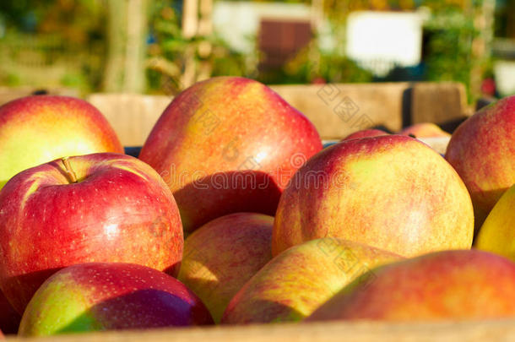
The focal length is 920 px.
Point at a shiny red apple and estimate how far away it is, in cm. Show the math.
Position in the image: (111, 301)
Edges: (28, 305), (197, 298)
Size in pixels = sqrt((197 - 28)^2 + (305 - 298)^2) = 169 px
Physical size ≈ 6.0 cm
Distance from the camera = focal length * physical size / size in pixels = 920 * 6.0 / 169 = 32.7 cm
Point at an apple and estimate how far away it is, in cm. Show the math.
Position in the image: (376, 199)
Edges: (280, 199), (469, 199)
Size in pixels = 469 - 280 = 189 px
Physical size ≈ 7.5 cm
Distance from the camera = focal length * physical size / size in pixels = 920 * 7.5 / 189 = 36.5 cm
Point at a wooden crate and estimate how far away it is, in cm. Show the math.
Position in the image: (316, 106)
Edges: (96, 106), (464, 103)
Size in pixels = sqrt((464 - 96)^2 + (106 - 103)^2) = 368 px
Physical size ≈ 32.0 cm
Distance from the camera = focal length * physical size / size in pixels = 920 * 32.0 / 368 = 80.0 cm
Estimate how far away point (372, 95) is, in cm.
82.2
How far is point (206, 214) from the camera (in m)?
0.475
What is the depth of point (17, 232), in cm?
36.5
